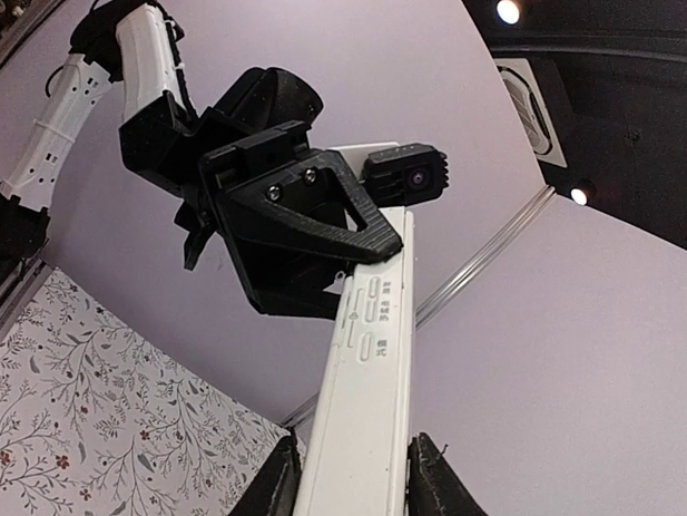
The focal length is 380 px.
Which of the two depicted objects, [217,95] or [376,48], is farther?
[376,48]

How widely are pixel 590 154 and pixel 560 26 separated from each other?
941 mm

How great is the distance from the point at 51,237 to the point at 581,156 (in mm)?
3007

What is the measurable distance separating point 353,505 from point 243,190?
138mm

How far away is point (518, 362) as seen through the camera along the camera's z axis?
70.3 centimetres

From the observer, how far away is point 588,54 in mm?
1792

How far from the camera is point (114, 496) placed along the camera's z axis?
0.34 metres

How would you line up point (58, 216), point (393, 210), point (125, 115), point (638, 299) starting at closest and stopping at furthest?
point (393, 210) < point (125, 115) < point (58, 216) < point (638, 299)

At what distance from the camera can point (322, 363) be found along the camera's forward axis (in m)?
0.91

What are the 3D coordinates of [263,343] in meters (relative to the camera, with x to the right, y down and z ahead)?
(-0.179, 0.191, 0.822)

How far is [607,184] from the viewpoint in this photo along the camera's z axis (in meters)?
2.29

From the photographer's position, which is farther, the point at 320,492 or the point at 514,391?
the point at 514,391

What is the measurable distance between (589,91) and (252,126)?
261.4 centimetres

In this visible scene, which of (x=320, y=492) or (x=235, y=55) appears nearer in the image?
(x=320, y=492)

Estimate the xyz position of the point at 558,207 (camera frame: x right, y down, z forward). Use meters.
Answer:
(0.569, -0.132, 0.891)

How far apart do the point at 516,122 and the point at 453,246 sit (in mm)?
345

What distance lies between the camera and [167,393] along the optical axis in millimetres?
594

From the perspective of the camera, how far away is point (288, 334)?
0.84m

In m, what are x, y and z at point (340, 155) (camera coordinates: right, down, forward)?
(-0.002, -0.051, 0.185)

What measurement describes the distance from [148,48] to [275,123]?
196 millimetres

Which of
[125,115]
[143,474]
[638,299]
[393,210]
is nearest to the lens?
[393,210]

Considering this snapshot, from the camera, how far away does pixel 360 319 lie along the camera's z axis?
0.379 ft

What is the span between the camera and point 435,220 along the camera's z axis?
2.773ft
